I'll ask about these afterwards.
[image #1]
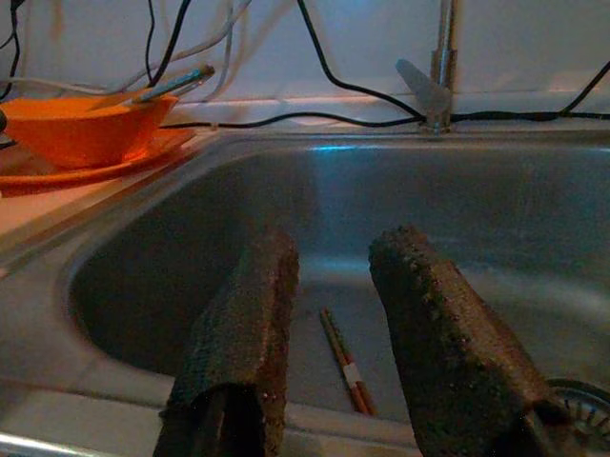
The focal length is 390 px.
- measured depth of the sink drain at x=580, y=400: 322mm.
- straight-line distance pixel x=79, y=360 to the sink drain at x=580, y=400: 382mm.
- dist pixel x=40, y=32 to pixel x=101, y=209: 445mm.
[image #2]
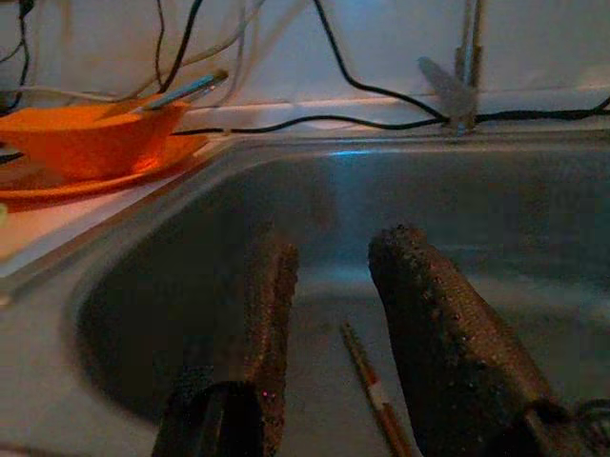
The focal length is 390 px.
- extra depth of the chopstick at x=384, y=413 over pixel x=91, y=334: 127mm.
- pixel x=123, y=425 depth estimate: 108mm.
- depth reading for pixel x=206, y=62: 491mm.
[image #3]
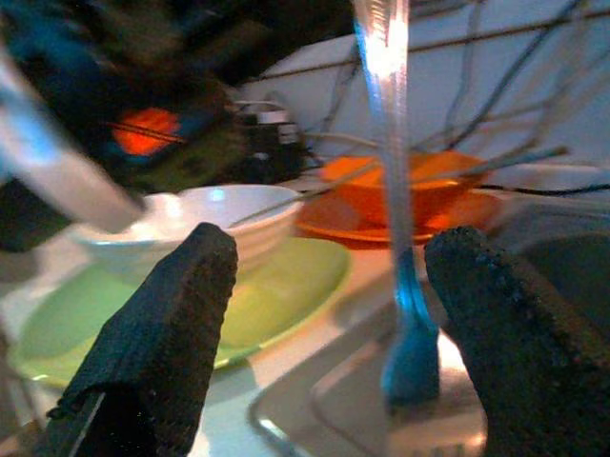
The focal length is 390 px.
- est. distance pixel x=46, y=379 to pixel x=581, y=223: 448mm.
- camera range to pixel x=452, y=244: 94mm.
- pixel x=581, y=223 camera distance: 373mm.
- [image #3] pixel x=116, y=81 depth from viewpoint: 85mm.
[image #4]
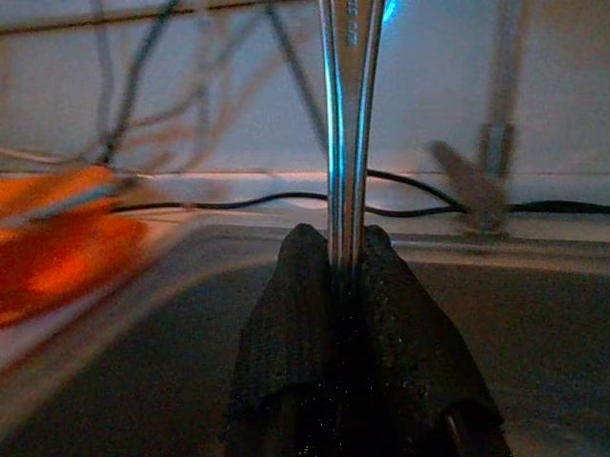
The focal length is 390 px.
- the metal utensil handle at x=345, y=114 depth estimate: 80mm.
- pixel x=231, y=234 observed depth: 345mm.
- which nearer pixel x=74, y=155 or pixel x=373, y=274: Pixel x=373, y=274.
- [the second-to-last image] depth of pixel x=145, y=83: 87mm.
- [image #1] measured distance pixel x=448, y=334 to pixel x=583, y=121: 473mm.
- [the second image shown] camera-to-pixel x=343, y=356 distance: 363mm.
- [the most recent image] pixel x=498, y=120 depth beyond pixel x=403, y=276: 209mm.
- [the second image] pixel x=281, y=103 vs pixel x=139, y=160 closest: Pixel x=139, y=160.
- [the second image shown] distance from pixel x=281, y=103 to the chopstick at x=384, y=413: 378mm.
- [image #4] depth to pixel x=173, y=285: 276mm.
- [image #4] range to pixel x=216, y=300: 292mm.
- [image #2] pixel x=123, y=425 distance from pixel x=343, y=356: 280mm.
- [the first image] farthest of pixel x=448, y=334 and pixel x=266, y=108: Pixel x=266, y=108.
